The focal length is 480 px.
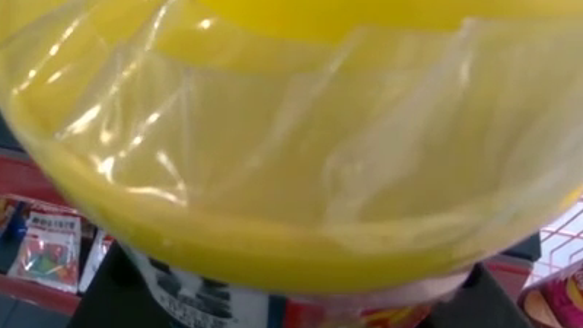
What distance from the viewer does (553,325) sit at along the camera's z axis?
0.534 m

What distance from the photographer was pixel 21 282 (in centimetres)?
73.8

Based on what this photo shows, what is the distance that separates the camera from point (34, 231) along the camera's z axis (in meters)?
0.755

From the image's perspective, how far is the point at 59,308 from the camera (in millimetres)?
745

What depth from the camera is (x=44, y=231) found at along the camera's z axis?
0.752m

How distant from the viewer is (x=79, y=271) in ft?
2.421
